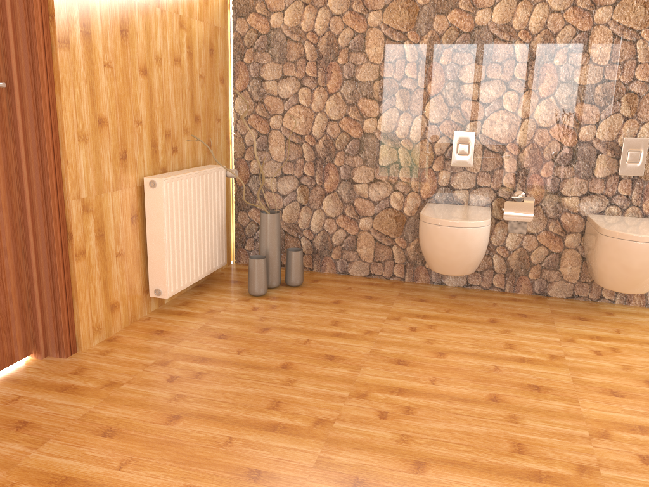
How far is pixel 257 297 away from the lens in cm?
316

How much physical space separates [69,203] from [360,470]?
4.98ft

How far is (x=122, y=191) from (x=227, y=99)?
1.20 meters

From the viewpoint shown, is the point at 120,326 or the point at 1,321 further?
the point at 120,326

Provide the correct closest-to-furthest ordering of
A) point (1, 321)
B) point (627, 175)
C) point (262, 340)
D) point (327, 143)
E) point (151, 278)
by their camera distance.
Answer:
point (1, 321)
point (262, 340)
point (151, 278)
point (627, 175)
point (327, 143)

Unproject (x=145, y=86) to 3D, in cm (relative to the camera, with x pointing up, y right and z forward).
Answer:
(74, -85, 267)

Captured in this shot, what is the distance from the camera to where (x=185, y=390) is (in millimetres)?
2109

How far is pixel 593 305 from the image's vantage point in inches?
125

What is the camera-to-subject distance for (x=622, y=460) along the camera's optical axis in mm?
1756

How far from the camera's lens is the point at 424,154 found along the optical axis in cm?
328

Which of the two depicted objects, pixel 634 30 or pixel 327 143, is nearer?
pixel 634 30

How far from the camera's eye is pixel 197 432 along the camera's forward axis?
184cm

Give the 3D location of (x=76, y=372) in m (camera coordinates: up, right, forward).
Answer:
(-0.51, -0.98, 2.23)

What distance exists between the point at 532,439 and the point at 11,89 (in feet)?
7.28

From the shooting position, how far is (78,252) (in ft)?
7.62

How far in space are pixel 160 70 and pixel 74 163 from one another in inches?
30.5

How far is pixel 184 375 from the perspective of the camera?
87.7 inches

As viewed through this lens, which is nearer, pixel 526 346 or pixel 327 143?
pixel 526 346

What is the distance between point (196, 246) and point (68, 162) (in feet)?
3.05

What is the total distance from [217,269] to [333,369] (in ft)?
4.12

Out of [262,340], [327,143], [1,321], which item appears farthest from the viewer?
[327,143]

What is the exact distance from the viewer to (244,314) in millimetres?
2895

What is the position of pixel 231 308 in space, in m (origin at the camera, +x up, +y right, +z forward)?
(-0.34, -0.49, 2.97)
